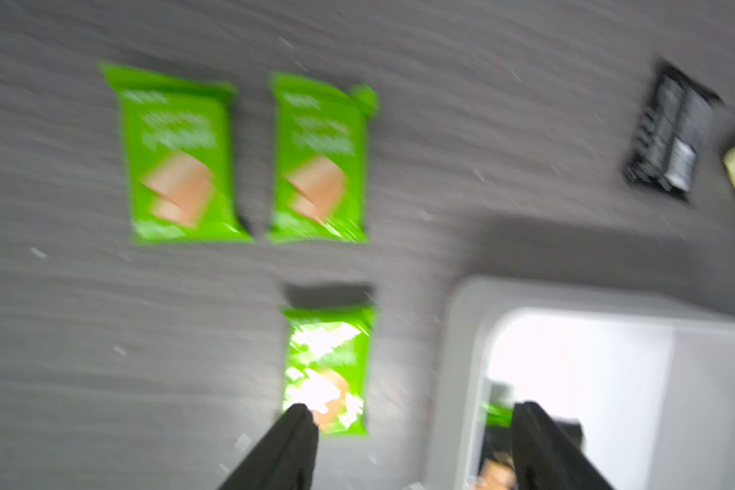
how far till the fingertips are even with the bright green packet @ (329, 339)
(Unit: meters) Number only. 0.081
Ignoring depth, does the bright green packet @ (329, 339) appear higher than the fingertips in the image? yes
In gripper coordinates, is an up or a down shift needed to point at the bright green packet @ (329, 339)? down
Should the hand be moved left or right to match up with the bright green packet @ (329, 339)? left
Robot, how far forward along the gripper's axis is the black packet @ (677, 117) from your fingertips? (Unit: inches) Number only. 7.1
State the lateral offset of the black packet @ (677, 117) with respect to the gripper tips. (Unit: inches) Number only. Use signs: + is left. -7.5
